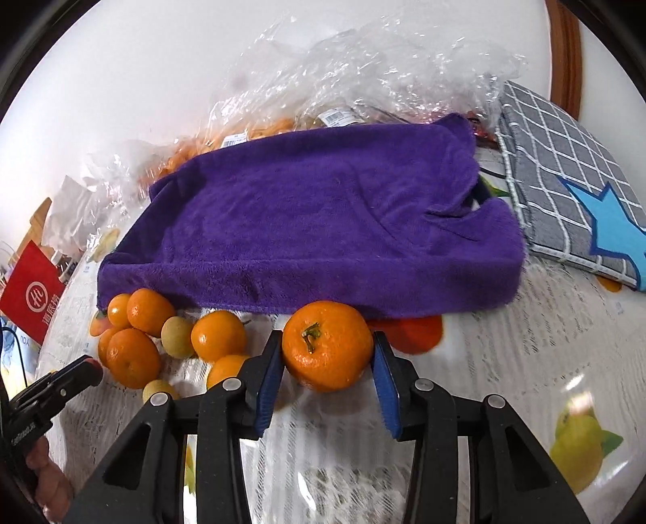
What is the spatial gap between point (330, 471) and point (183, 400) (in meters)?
0.076

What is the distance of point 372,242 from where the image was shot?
0.557ft

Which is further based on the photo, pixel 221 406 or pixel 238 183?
pixel 238 183

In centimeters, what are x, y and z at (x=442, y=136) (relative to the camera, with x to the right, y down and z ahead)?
(12.2, -14.6, 21.4)

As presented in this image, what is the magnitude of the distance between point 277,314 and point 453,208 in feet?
0.458

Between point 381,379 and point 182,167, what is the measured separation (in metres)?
0.334

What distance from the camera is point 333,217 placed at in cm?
19.5

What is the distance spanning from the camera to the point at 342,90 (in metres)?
0.277

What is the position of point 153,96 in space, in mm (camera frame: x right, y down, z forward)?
(-360, -366, 315)

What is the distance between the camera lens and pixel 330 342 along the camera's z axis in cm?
9.5

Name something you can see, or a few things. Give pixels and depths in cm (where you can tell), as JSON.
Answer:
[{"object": "red box", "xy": [32, 290]}, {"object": "green stem", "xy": [312, 332], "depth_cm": 9.8}, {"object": "blue star", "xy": [576, 191]}]

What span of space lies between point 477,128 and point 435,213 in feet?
0.677

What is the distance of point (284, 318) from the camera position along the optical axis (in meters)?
0.150

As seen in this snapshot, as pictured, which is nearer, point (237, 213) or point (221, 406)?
point (221, 406)

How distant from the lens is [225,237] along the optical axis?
0.677 ft

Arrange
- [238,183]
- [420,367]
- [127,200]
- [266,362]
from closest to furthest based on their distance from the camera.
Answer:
[266,362], [420,367], [238,183], [127,200]

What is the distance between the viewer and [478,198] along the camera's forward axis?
153 mm

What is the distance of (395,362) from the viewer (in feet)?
0.296
